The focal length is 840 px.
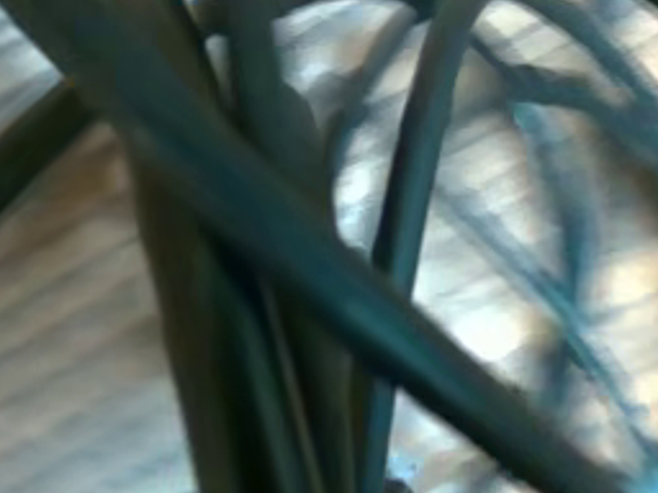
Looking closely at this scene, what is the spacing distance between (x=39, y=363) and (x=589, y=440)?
107 millimetres

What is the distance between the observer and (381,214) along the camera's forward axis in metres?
0.150

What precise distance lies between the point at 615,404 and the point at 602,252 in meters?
0.032

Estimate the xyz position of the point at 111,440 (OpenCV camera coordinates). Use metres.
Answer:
(-0.037, 0.034, 0.147)

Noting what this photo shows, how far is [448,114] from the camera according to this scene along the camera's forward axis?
0.153m

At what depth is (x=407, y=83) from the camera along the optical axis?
0.153 metres

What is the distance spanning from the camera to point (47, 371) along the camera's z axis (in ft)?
0.471

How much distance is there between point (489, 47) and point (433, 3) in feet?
0.045

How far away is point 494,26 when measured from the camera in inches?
6.18

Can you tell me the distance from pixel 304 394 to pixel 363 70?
0.082m

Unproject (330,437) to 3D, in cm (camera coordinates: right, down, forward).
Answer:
(0.0, 1.9, 8.5)

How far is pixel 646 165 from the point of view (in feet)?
0.546

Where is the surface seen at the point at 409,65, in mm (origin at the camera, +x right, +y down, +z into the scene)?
(15, -34, 153)

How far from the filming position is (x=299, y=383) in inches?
3.36

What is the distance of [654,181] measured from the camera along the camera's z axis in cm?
16.7

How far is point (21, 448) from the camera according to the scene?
0.472 feet
